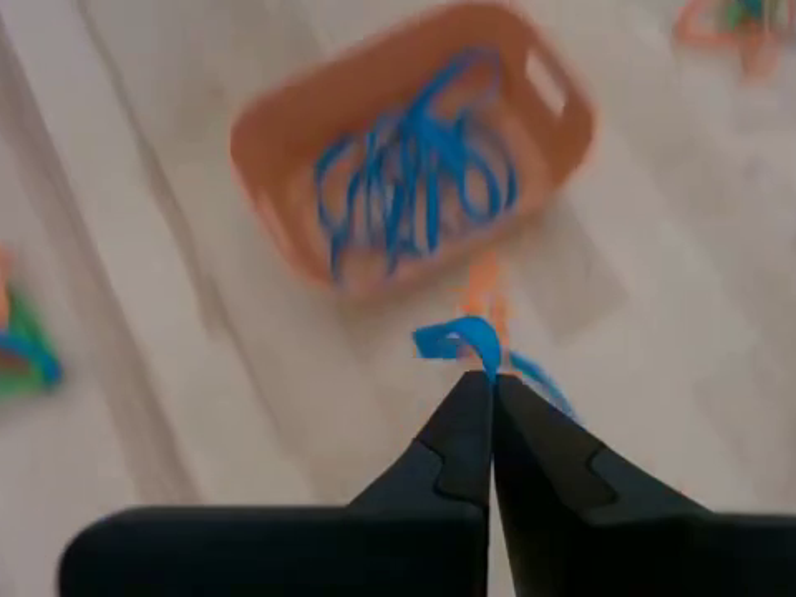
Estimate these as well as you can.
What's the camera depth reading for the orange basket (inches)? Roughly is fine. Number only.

11

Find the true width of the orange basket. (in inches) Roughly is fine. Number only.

6

